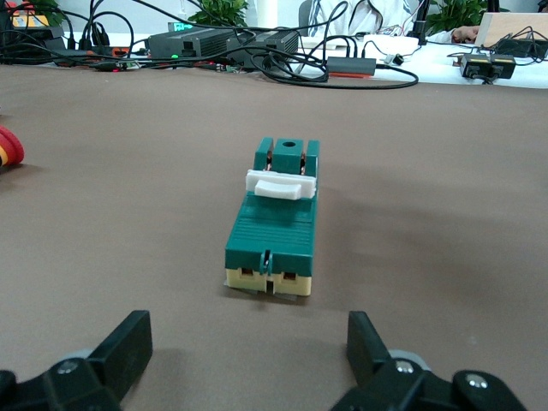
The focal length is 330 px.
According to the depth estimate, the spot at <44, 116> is 41.5 centimeters from the camera.
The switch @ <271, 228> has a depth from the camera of 17.4 centimeters.
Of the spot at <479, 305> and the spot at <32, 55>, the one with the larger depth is the spot at <32, 55>.
